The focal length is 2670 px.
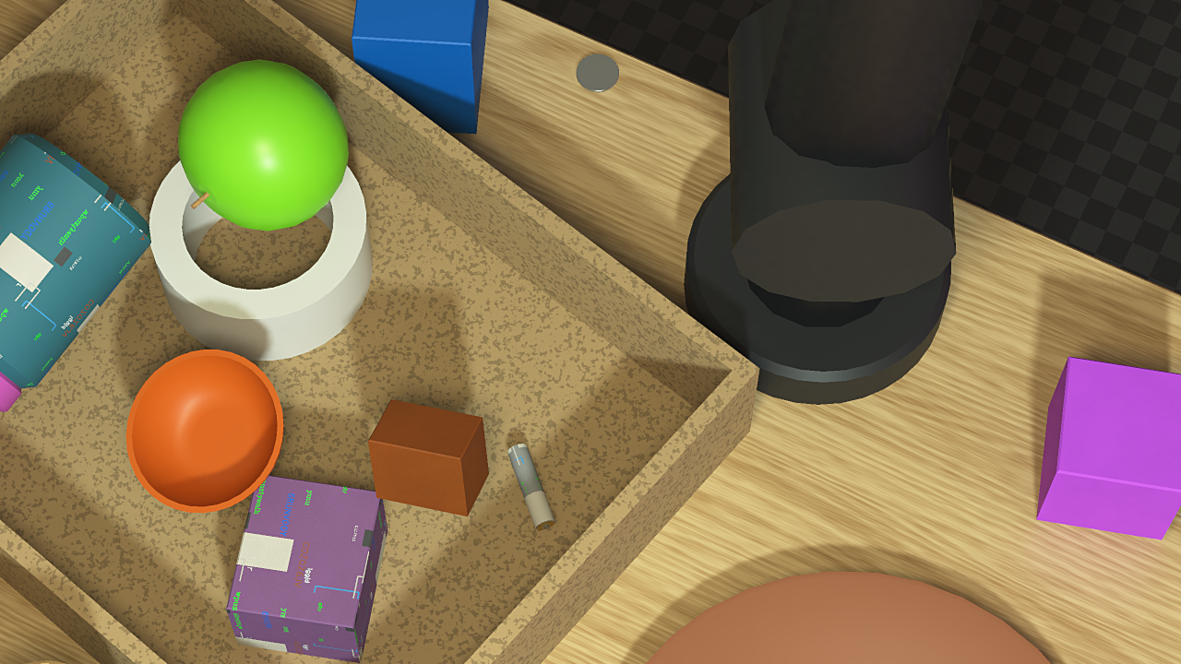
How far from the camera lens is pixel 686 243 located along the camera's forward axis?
1.392m

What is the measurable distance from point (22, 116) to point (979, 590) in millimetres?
546

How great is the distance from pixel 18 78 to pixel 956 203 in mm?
490

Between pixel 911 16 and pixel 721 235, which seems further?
pixel 721 235

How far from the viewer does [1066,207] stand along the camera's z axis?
2.414 metres

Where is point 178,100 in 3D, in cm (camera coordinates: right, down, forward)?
(-22.0, -12.3, 142.4)

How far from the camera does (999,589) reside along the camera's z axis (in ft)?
4.297

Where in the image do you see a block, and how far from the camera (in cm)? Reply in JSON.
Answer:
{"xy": [429, 457], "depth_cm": 123.6}

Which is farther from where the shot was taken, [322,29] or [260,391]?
[322,29]

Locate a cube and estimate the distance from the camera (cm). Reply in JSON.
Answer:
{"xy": [1113, 449], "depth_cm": 127.5}

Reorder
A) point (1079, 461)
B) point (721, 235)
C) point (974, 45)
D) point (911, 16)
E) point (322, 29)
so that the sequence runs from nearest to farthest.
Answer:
point (911, 16), point (1079, 461), point (721, 235), point (322, 29), point (974, 45)

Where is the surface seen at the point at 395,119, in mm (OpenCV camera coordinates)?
(-98, -107, 1342)

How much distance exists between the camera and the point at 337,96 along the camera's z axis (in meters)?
1.375

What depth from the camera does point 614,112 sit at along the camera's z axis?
142.6cm

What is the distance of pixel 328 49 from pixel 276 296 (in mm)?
133

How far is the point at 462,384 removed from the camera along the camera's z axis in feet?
4.438

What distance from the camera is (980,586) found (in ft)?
4.300

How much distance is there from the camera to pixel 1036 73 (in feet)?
8.123

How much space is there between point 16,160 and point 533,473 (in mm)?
295
